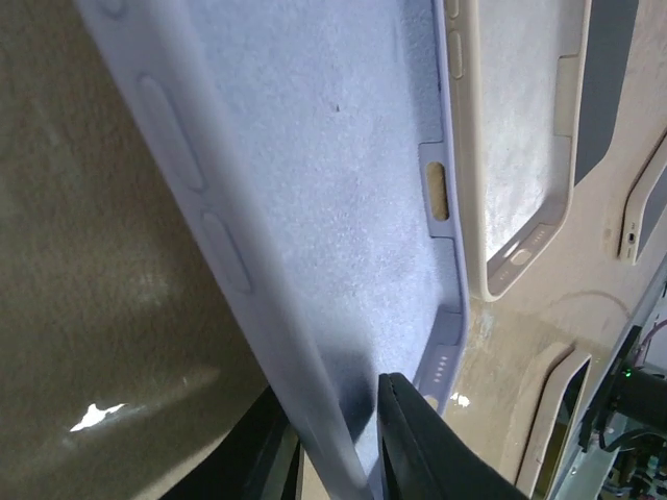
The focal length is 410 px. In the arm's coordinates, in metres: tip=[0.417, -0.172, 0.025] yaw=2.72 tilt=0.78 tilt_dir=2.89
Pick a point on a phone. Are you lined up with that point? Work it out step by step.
Phone: pixel (647, 200)
Going straight down, the gripper lands at: (340, 395)
Error right in the picture ~ 0.335 m
Error up in the picture ~ -0.006 m, after correcting for the viewing angle (in raw pixels, the point is above the landing spot)
Picture right, in the arm's axes = (cos(yaw), sin(yaw)) = (cos(2.72), sin(2.72)) = (-0.912, 0.409)
Picture up, in the arm's axes = (-sin(yaw), cos(yaw)) = (-0.409, -0.912)
Move = error right * picture right + error up * picture up = 0.335 * (-0.912, 0.409) + (-0.006) * (-0.409, -0.912) = (-0.303, 0.142) m
New position = tip + move = (0.417, -0.172) + (-0.303, 0.142) = (0.114, -0.030) m
Length of the move = sqrt((-0.303)**2 + 0.142**2) = 0.335 m
Lined up (within 0.02 m)? 0.335 >= 0.02, so no
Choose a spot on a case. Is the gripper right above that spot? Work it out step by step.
Case: pixel (293, 120)
Going straight down, the gripper lands at: (340, 395)
Error right in the picture ~ -0.010 m
Error up in the picture ~ 0.062 m
Picture right, in the arm's axes = (cos(yaw), sin(yaw)) = (cos(2.72), sin(2.72)) = (-0.912, 0.409)
Picture up, in the arm's axes = (-sin(yaw), cos(yaw)) = (-0.409, -0.912)
Move = error right * picture right + error up * picture up = -0.010 * (-0.912, 0.409) + 0.062 * (-0.409, -0.912) = (-0.016, -0.061) m
New position = tip + move = (0.417, -0.172) + (-0.016, -0.061) = (0.401, -0.233) m
Length of the move = sqrt((-0.016)**2 + (-0.061)**2) = 0.063 m
Lined up (within 0.02 m)? 0.063 >= 0.02, so no
